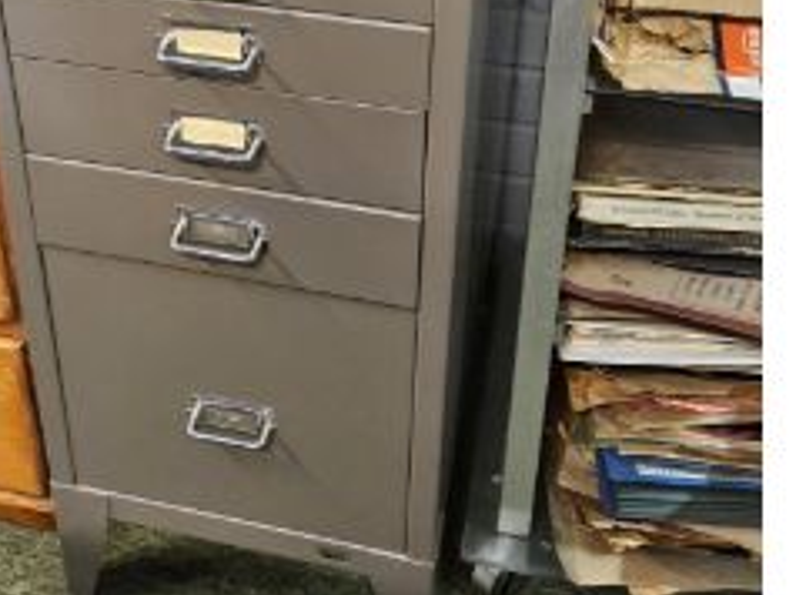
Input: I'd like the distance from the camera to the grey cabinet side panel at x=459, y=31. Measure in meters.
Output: Approx. 1.44 metres.
